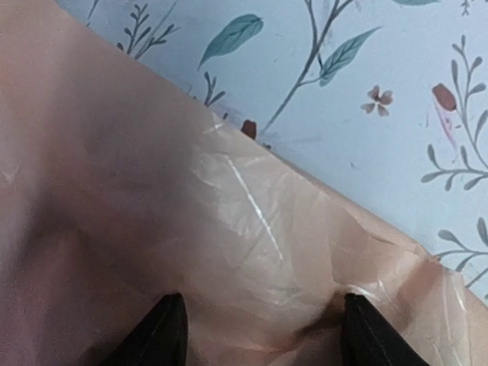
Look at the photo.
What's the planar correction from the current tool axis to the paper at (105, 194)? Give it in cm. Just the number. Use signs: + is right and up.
-4.6, 3.4
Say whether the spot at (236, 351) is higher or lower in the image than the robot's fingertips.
lower
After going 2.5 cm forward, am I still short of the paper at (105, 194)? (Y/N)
N
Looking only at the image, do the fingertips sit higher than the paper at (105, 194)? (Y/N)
N
